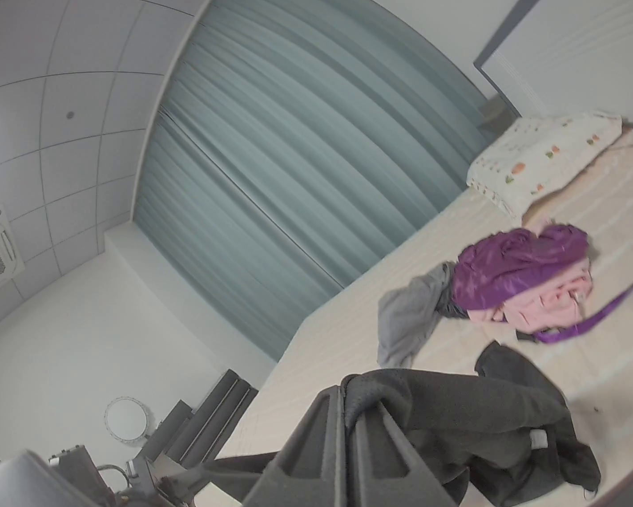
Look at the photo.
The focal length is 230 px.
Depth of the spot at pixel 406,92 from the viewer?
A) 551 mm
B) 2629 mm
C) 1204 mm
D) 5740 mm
C
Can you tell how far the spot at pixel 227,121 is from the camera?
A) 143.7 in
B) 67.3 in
B
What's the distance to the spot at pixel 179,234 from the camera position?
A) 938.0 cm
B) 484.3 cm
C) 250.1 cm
C
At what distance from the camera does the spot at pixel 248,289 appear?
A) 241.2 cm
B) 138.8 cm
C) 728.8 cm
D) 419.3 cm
A
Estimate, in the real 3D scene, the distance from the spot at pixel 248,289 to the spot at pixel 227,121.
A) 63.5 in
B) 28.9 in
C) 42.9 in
A
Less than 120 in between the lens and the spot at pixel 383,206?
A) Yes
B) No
A
